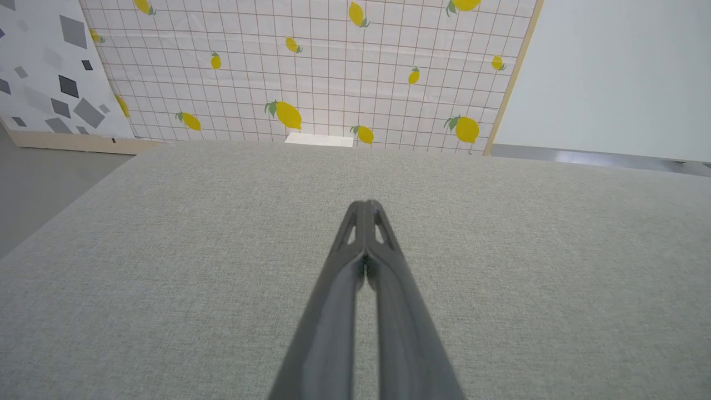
From where the picture was taken, the spot at (314, 69) is about 82.2 centimetres away.
The range offset of the spot at (406, 61) beyond the spot at (145, 189) is 48.0 centimetres.
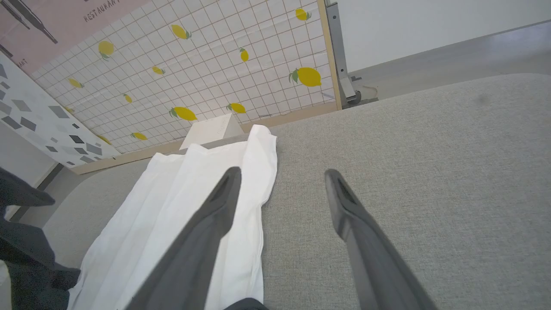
From where the picture was taken, the spot at (260, 211) is about 26.1 centimetres away.
The range offset of the spot at (420, 216) beyond the spot at (202, 253) is 14.1 centimetres.
